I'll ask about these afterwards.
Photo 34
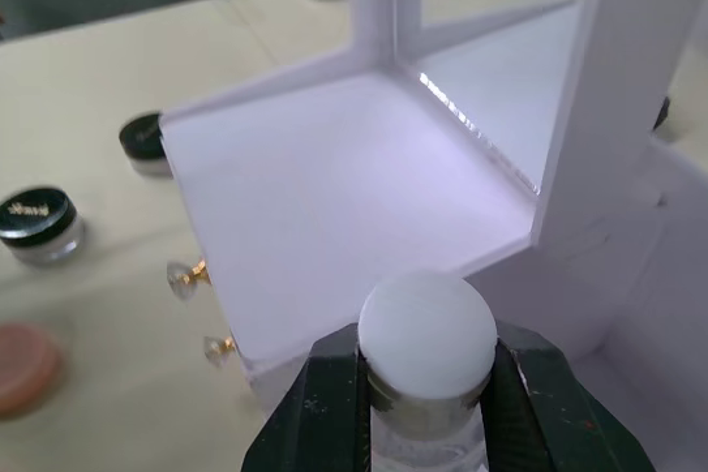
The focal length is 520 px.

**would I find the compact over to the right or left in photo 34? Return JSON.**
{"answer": "left"}

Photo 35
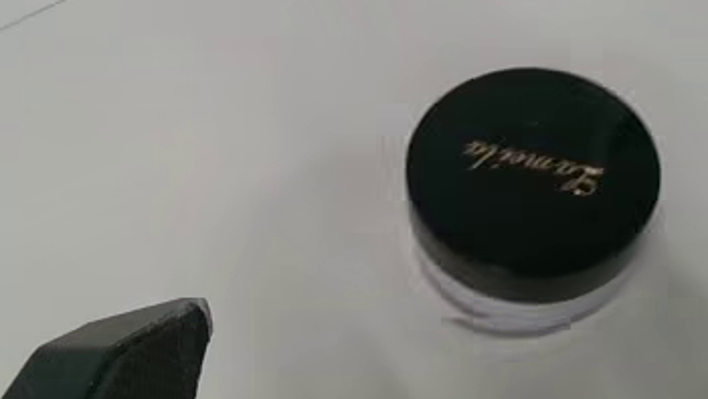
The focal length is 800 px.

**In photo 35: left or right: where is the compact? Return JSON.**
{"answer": "right"}

